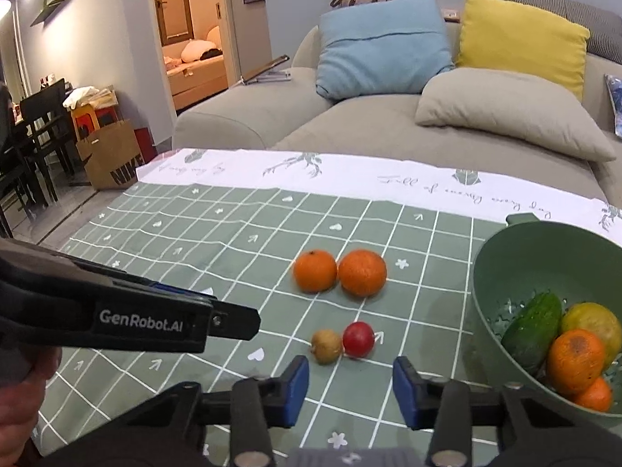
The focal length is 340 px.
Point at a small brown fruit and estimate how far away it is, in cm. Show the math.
Position in the image: (326, 346)
Edge pixels: (326, 329), (326, 364)
Span in pixels = 364 - 329 = 35 px
Physical span ≈ 2.9 cm
Depth = focal length * physical span / span in pixels = 340 * 2.9 / 35 = 28.2 cm
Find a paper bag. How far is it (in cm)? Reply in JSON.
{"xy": [112, 160], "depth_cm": 143.2}
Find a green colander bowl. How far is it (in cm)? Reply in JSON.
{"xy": [505, 268], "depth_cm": 27.6}
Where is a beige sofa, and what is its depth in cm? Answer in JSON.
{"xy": [356, 125], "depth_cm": 69.2}
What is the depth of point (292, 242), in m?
0.395
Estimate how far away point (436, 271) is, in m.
0.344
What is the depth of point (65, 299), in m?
0.066
